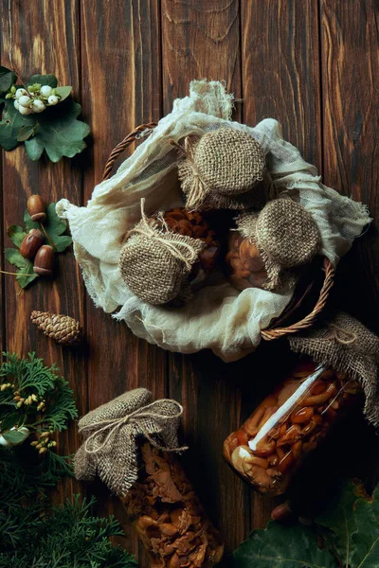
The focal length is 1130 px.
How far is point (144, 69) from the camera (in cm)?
108.4
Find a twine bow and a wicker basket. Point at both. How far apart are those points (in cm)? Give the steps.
Twine bow: pixel (131, 420), depth ≈ 99.1 cm
Wicker basket: pixel (299, 291), depth ≈ 99.5 cm
Gap in the image plane ≈ 18.7 cm
Depth gap = 99.5 − 99.1 = 0.4 cm
Total distance = √(gap in the image plane² + depth gap²) = √(18.7² + 0.4²) = 18.7 cm
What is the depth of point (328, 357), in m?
0.982
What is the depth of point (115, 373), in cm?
109.4
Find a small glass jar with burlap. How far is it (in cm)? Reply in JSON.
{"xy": [149, 477], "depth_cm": 99.8}
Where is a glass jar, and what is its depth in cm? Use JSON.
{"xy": [289, 426], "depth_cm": 98.9}
